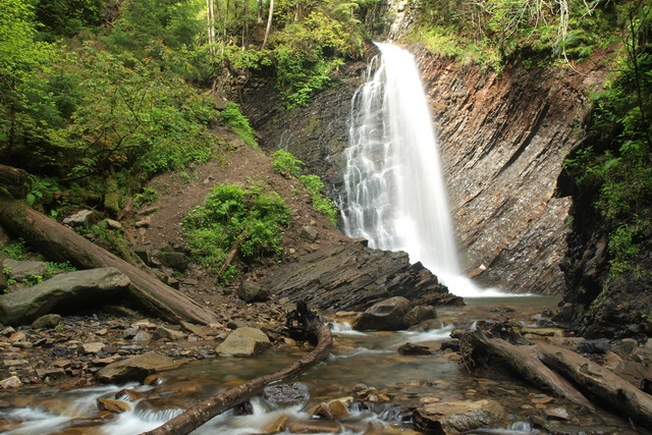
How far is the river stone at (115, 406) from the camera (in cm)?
400.0
